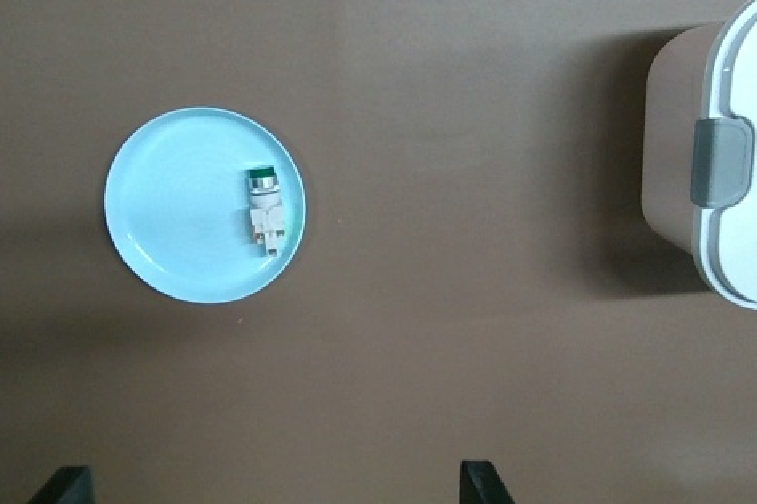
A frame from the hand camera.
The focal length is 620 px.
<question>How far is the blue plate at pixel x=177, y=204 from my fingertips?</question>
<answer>44.9 cm</answer>
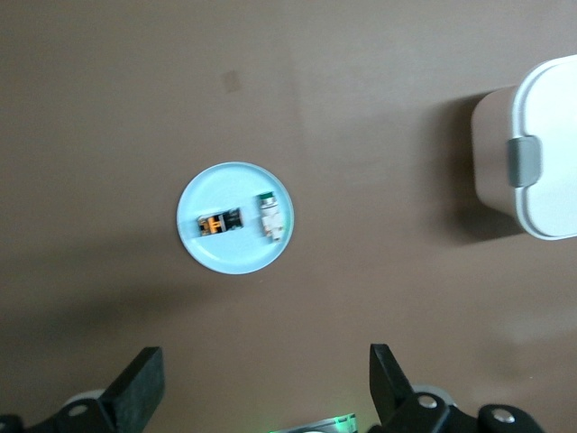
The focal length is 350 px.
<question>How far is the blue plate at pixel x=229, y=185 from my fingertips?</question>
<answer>42.9 cm</answer>
